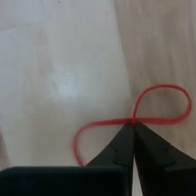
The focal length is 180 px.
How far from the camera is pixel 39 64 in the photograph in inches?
4.50

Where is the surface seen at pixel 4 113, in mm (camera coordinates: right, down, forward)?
(-61, 11, 123)

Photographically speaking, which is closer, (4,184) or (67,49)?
(4,184)

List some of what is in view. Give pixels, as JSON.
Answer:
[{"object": "thin red rubber band", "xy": [164, 103]}]

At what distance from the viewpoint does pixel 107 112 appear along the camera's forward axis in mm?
114

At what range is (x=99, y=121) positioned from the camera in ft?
0.378

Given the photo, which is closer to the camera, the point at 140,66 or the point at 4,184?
the point at 4,184

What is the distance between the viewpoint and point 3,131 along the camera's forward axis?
0.125 metres

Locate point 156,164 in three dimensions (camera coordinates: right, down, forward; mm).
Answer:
(21, 24, 60)

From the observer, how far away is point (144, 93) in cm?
10.8

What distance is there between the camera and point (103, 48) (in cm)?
10.8

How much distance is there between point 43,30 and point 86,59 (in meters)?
0.031

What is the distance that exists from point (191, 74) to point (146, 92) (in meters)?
0.030

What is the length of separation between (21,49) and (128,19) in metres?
0.068

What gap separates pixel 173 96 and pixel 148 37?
0.130 feet

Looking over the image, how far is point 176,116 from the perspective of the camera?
0.107 metres

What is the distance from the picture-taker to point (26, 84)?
0.117 metres
